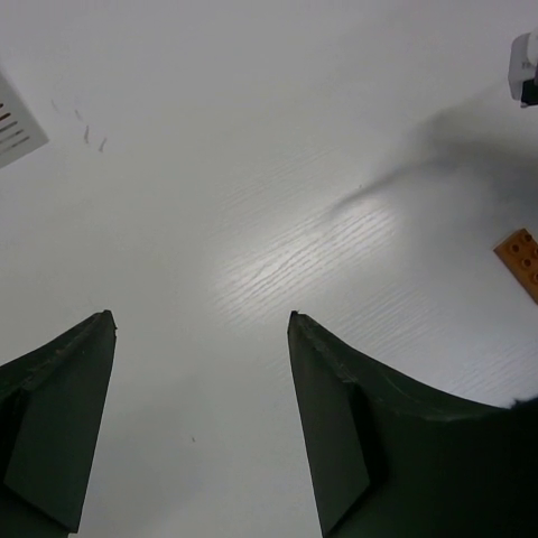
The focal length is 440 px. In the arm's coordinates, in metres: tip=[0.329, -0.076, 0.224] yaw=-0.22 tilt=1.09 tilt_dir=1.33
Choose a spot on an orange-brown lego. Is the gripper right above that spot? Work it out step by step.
Orange-brown lego: pixel (532, 268)
Spot straight below the gripper: (200, 349)
Gap right in the picture ≈ 0.293 m
Gap up in the picture ≈ 0.068 m
Picture right, in the arm's axes = (cos(yaw), sin(yaw)) = (cos(-0.22), sin(-0.22)) = (0.976, -0.218)
Picture up, in the arm's axes = (-sin(yaw), cos(yaw)) = (0.218, 0.976)
Move = gap right × picture right + gap up × picture up = 0.293 × (0.976, -0.218) + 0.068 × (0.218, 0.976) = (0.301, 0.002) m
Target = tip + move = (0.329, -0.076) + (0.301, 0.002) = (0.630, -0.074) m
Length of the move = √(0.301² + 0.002²) = 0.301 m
Lined up (within 0.02 m)? 0.301 ≥ 0.02, so no
